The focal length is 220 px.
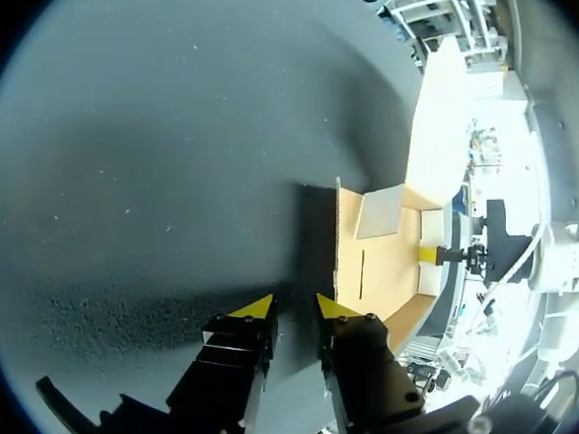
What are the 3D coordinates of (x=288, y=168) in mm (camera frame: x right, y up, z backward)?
(-1, 28, -123)

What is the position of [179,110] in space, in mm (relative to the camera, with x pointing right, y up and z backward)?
(-52, 51, -82)

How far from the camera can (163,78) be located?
0.074 meters

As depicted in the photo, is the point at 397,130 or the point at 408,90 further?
the point at 408,90

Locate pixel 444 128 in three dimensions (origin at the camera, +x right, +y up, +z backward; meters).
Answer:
(0.148, 0.087, -0.153)

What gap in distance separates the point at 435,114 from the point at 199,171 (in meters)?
0.178

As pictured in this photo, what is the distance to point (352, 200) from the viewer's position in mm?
164

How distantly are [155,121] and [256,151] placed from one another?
0.181 ft

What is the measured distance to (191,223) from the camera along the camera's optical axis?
0.288ft

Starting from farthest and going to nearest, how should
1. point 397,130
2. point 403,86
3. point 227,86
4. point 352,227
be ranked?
point 403,86 > point 397,130 > point 352,227 > point 227,86

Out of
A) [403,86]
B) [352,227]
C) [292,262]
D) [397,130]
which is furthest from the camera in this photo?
[403,86]

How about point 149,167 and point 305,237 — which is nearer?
point 149,167

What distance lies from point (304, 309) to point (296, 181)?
83mm

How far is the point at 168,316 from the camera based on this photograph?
0.078 m

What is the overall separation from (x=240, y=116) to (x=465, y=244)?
5.783 ft

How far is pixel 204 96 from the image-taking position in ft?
0.292

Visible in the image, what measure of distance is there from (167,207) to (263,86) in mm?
88

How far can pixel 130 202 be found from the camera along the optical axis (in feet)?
0.229

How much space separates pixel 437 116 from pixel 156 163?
20.0 centimetres

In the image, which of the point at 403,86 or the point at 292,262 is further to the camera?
the point at 403,86

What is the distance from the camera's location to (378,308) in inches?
7.95

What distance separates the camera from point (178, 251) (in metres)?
0.084

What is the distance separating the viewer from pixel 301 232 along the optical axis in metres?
0.130
